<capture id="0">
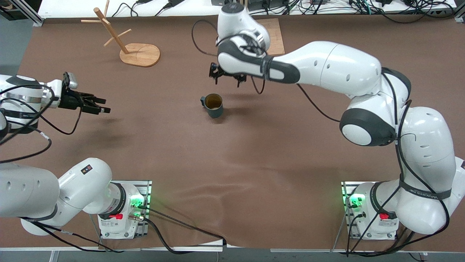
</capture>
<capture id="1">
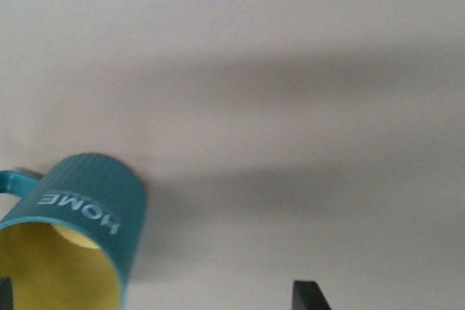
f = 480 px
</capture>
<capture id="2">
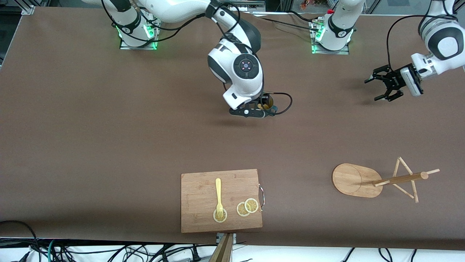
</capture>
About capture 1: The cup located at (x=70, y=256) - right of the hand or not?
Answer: No.
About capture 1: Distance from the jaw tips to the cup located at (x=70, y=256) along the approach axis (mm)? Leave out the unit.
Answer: 149
